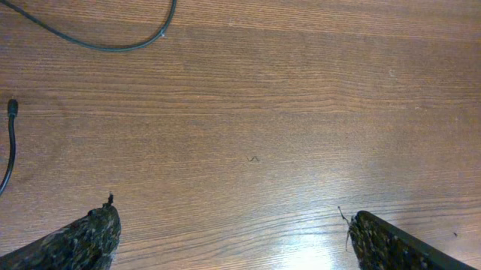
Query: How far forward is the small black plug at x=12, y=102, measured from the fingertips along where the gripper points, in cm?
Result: Estimated 15.7 cm.
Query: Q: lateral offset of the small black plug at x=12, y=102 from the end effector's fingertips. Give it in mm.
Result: From here, 225 mm to the left.
